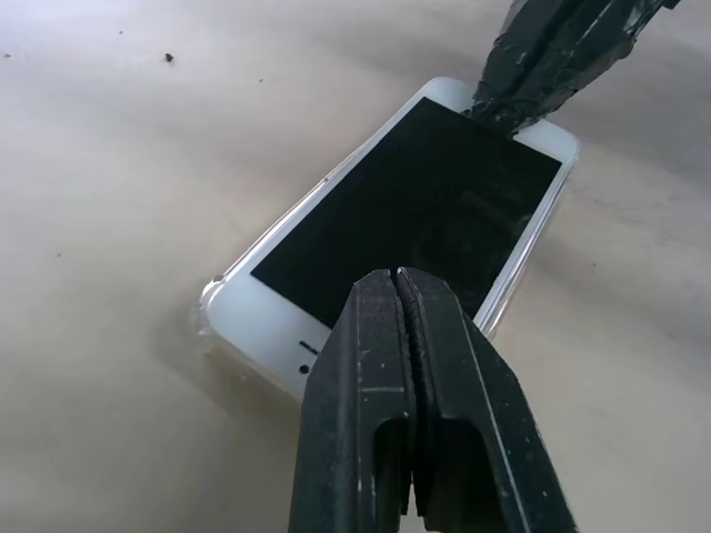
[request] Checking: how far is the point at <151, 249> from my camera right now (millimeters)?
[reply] Approximately 114 millimeters
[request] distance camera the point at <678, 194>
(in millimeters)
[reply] Approximately 151 millimeters
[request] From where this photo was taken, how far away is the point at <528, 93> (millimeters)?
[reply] Approximately 134 millimeters
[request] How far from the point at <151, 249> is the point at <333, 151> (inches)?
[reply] Approximately 2.4 inches
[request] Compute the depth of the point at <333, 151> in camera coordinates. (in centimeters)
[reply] Approximately 13.9 centimeters
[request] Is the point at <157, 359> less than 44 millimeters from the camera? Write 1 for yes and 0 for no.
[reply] 0
